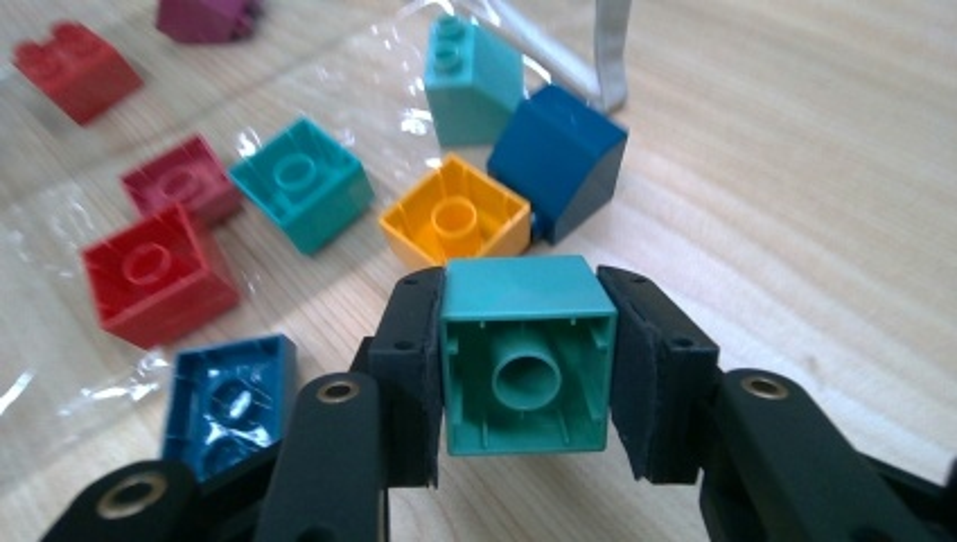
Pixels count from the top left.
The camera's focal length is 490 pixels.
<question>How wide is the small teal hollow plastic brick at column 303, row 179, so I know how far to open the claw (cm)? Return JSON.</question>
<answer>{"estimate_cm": 4}</answer>
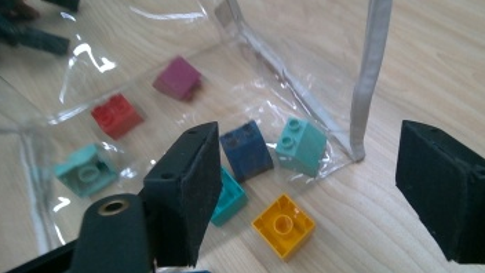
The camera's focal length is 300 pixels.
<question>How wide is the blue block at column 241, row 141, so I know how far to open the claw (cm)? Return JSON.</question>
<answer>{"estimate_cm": 3}</answer>
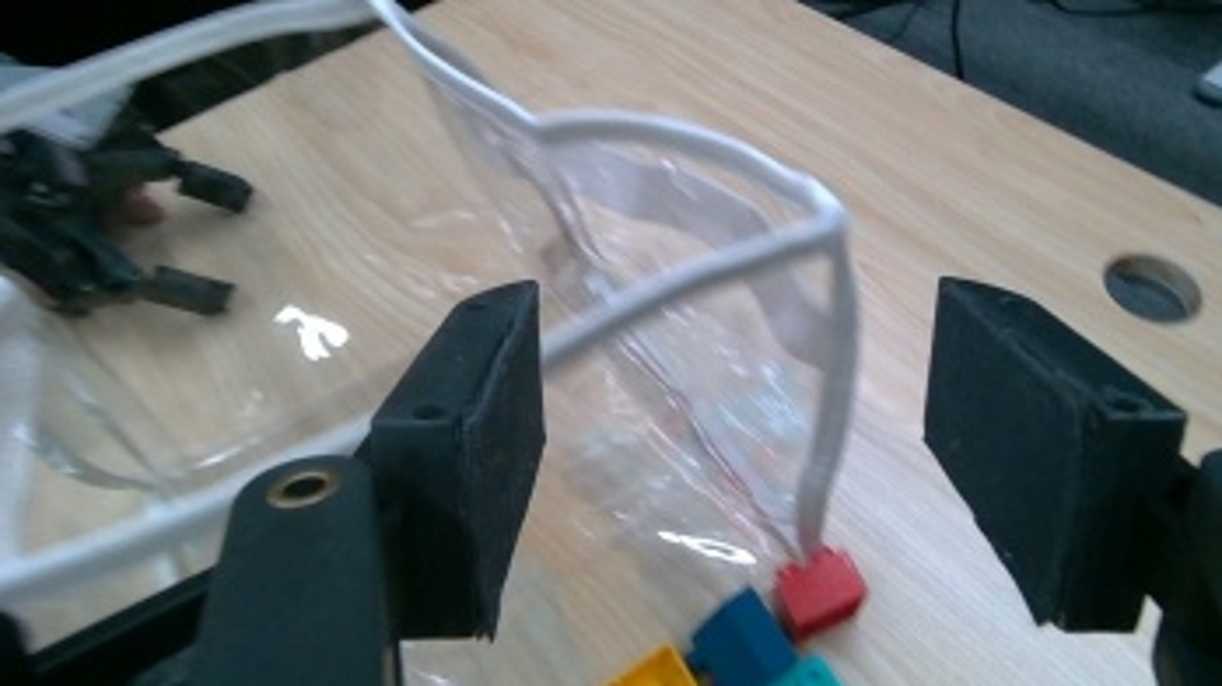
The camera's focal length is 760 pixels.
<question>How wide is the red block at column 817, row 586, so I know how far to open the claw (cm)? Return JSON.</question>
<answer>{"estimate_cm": 3}</answer>
